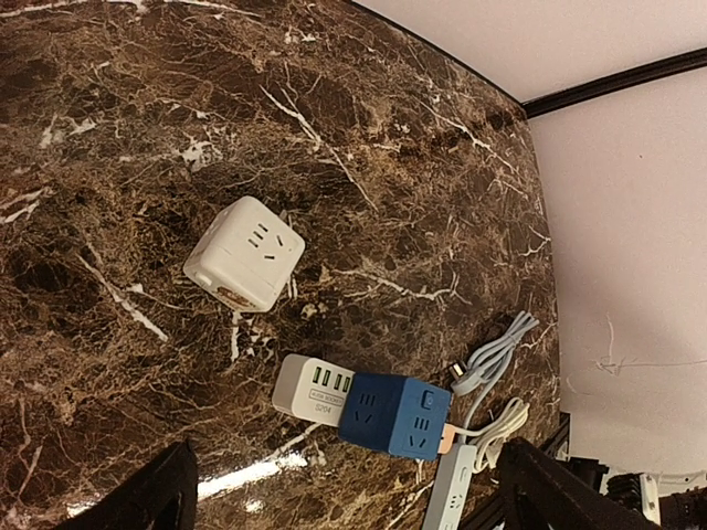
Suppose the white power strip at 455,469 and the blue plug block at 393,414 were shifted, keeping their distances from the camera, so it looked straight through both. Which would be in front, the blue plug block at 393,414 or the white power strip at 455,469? The blue plug block
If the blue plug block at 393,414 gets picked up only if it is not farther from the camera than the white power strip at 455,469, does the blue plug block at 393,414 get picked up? Yes
